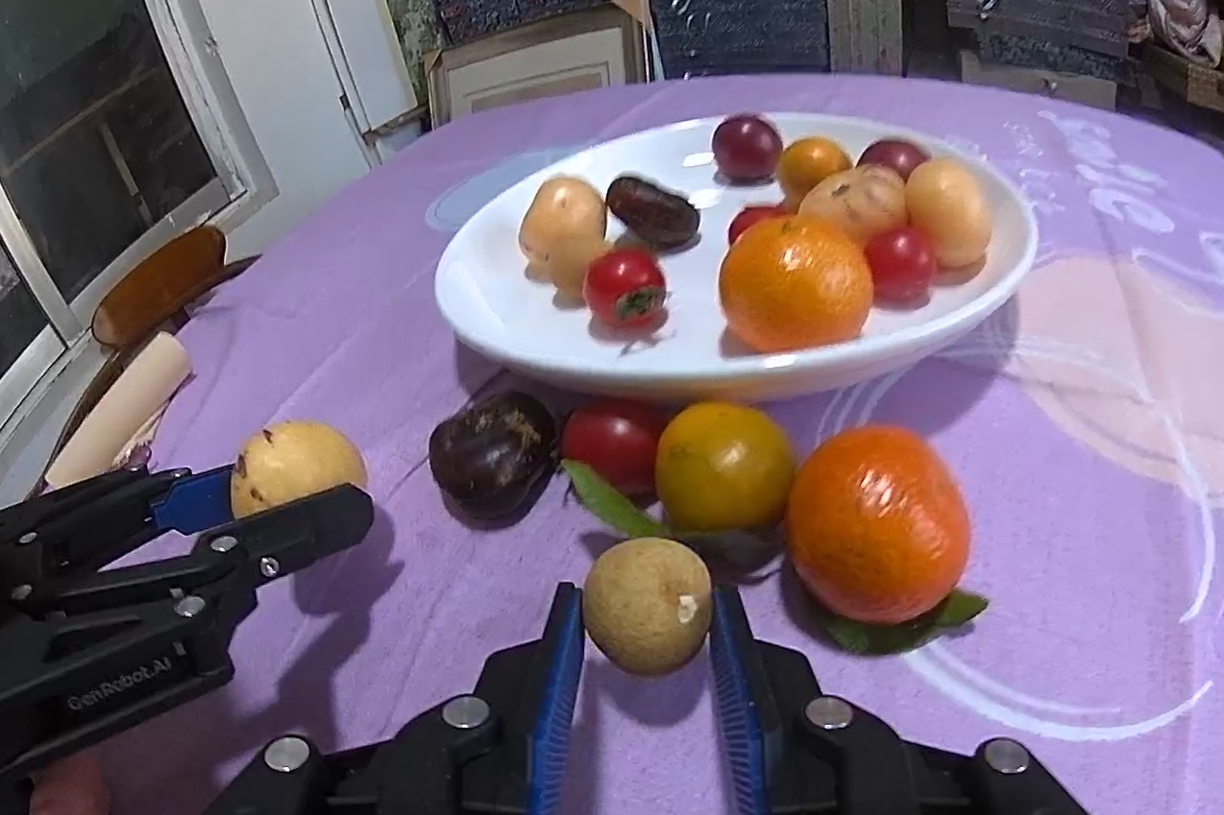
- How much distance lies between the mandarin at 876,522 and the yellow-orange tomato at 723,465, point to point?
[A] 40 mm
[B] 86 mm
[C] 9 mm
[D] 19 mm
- [A] 40 mm
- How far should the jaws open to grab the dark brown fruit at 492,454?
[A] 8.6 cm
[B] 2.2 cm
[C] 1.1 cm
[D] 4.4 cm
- [D] 4.4 cm
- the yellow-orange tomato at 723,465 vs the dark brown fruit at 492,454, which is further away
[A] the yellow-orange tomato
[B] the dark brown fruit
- [B] the dark brown fruit
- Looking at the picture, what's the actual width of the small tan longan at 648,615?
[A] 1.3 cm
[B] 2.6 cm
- [B] 2.6 cm
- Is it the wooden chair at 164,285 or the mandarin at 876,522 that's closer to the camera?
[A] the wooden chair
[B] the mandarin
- [B] the mandarin
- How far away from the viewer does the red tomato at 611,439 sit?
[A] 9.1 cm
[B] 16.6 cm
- [B] 16.6 cm
